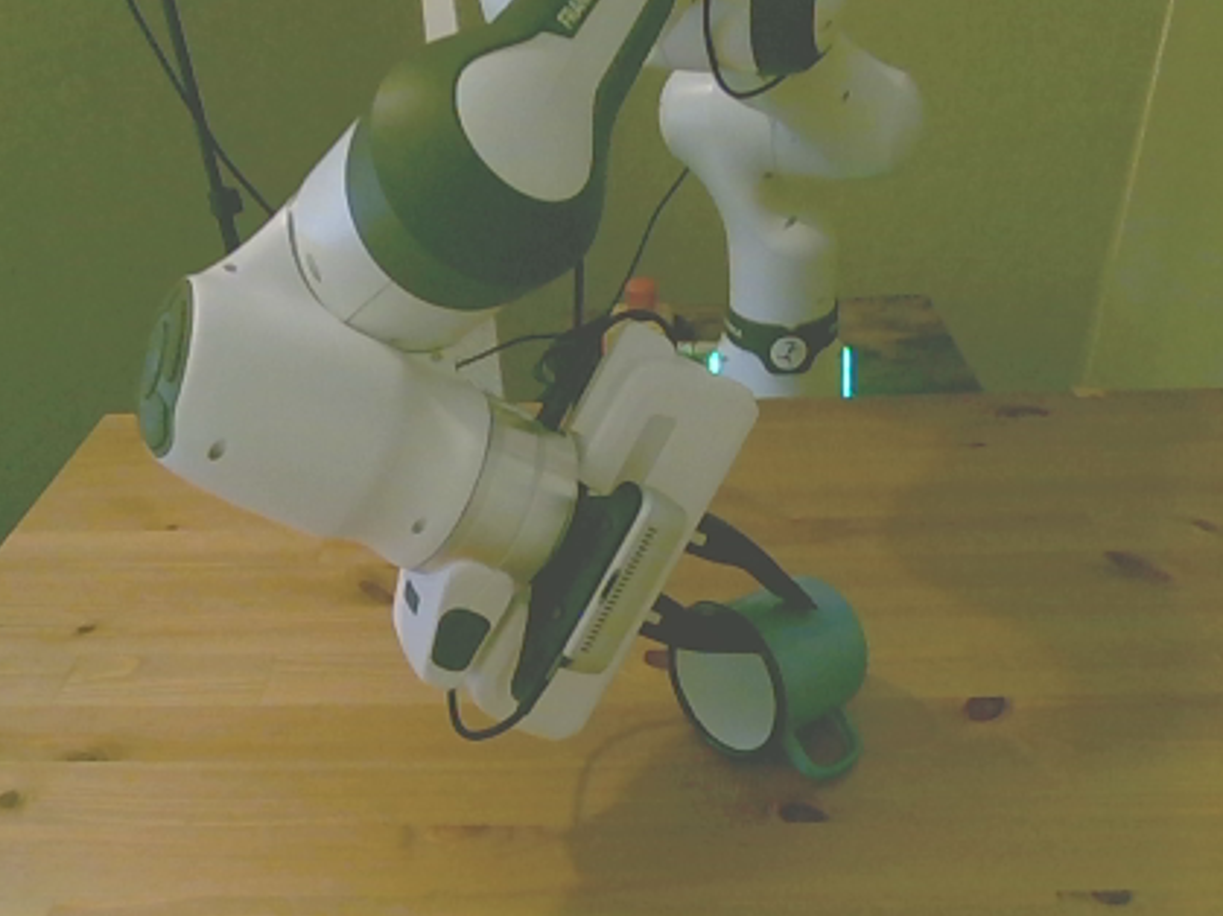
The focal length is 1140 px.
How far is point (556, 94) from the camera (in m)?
0.441
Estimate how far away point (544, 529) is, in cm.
49.2
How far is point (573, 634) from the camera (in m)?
0.549
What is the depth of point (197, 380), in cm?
42.2
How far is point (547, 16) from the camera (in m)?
0.468
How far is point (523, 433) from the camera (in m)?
0.494
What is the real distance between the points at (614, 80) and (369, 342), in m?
0.154
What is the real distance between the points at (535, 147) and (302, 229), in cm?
11.5
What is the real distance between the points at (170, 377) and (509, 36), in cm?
18.5
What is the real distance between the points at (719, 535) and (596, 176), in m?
0.198
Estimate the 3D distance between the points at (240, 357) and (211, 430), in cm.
3.0
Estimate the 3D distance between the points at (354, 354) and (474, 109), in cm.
10.8
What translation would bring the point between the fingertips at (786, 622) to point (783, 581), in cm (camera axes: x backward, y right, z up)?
2.6, -0.5, 2.4
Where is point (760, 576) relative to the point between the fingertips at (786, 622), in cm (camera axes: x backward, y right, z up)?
3.3, -1.9, 2.8
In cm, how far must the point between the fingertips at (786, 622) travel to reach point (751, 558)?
5.9
